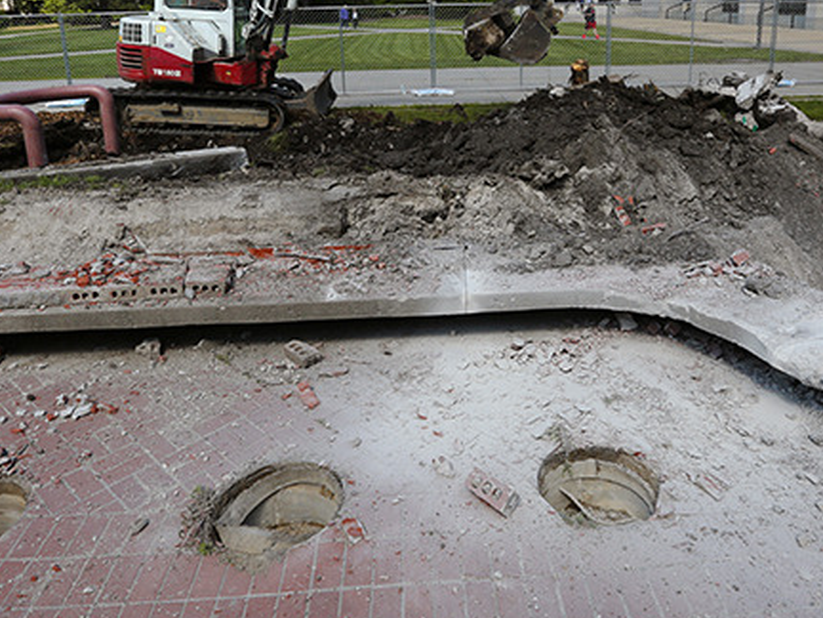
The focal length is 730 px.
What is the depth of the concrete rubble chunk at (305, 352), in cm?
584.4
